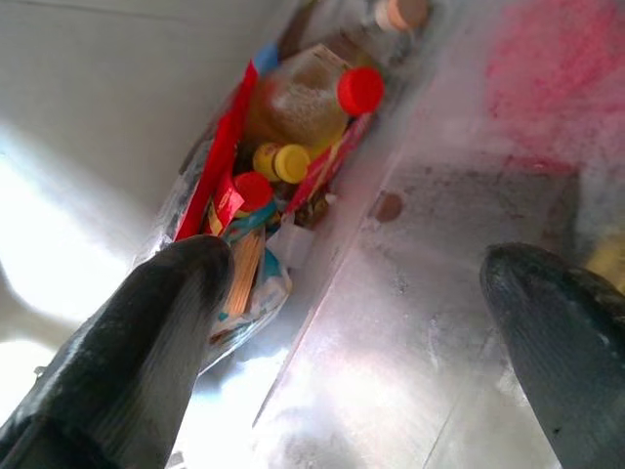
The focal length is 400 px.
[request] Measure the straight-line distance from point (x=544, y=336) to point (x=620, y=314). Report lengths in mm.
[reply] 15 mm
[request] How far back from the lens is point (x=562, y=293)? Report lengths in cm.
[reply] 6.9 cm
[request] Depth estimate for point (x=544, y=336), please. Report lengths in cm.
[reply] 7.6 cm
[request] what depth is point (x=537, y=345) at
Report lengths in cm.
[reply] 7.8 cm
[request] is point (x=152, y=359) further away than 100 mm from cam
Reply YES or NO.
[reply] NO
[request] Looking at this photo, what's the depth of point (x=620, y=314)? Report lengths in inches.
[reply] 2.5 in
